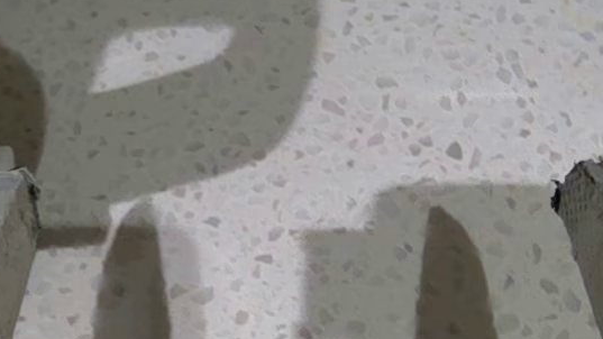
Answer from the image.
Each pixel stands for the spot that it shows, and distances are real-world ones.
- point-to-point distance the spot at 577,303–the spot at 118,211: 10.2 cm
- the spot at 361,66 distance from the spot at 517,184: 4.7 cm
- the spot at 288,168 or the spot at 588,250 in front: the spot at 588,250
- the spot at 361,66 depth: 18.4 cm
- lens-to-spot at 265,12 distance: 19.2 cm
